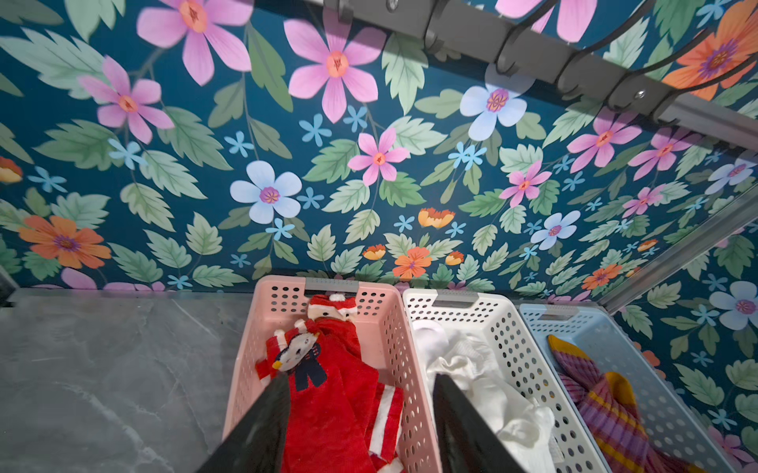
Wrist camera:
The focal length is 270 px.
Operator: What lateral offset separates the pink basket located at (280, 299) from the gripper's fingertips? No need to be exact.
Robot: Left by 5 inches
